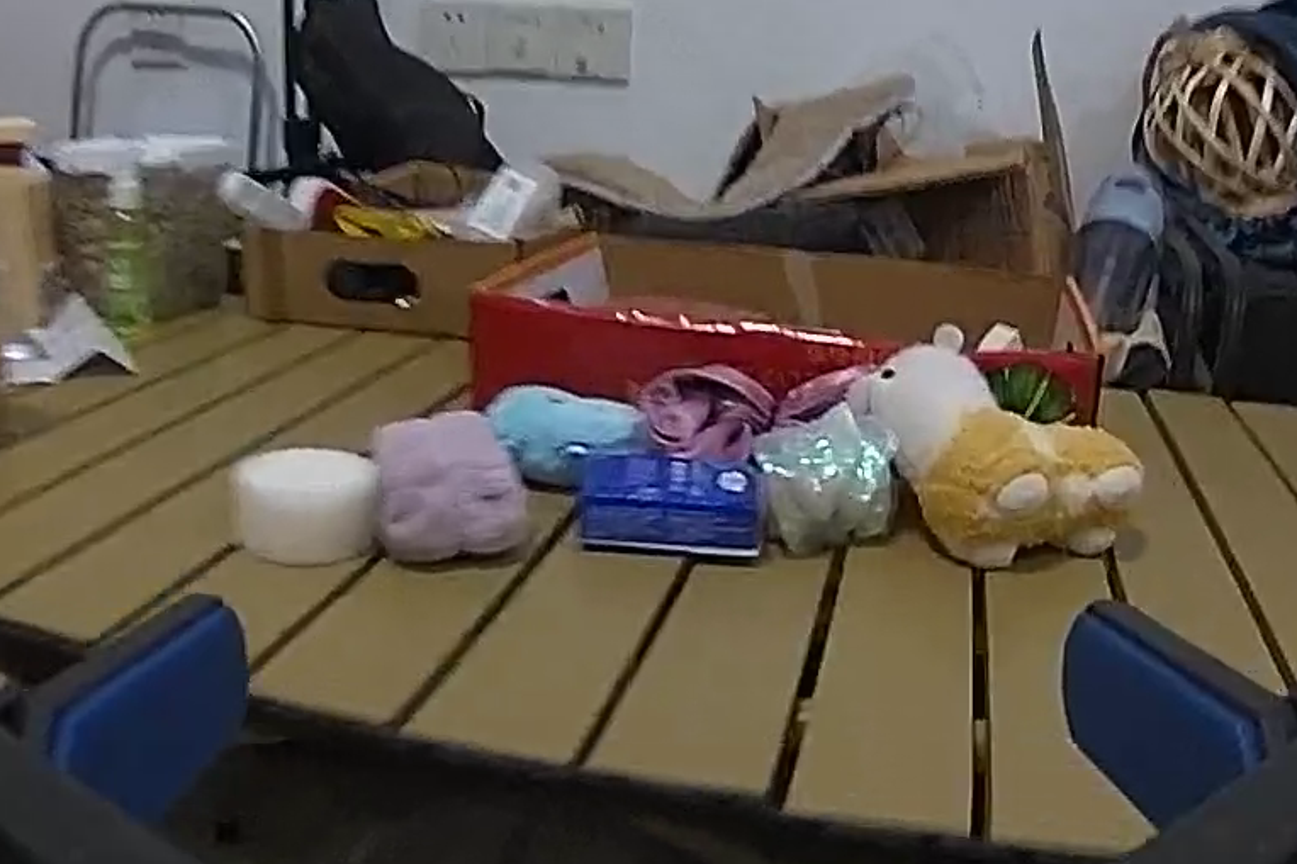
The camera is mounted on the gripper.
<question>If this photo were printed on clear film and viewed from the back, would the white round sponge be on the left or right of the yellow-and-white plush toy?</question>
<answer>right</answer>
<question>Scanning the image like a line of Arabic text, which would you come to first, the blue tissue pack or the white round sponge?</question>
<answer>the blue tissue pack</answer>
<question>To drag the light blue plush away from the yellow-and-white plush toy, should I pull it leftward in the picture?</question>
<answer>yes</answer>
